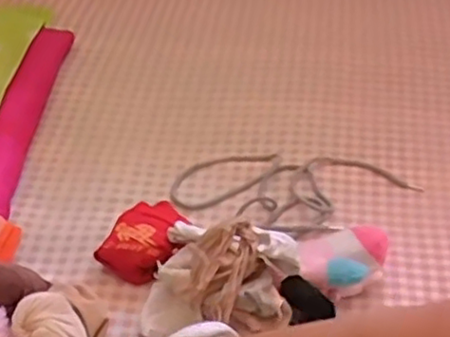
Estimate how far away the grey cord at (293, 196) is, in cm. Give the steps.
Endpoints: (174, 179), (420, 192)
Actual size: about 27.3 cm
Size in pixels = sqrt((420 - 174)^2 + (192 - 179)^2) = 246 px
Focal length: about 650 px
Depth = focal length * actual size / size in pixels = 650 * 27.3 / 246 = 72.1 cm
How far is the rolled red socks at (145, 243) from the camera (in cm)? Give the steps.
Endpoints: (168, 202), (116, 276)
Actual size: about 9.2 cm
Size in pixels = sqrt((168 - 116)^2 + (276 - 202)^2) = 90 px
Depth = focal length * actual size / size in pixels = 650 * 9.2 / 90 = 66.4 cm
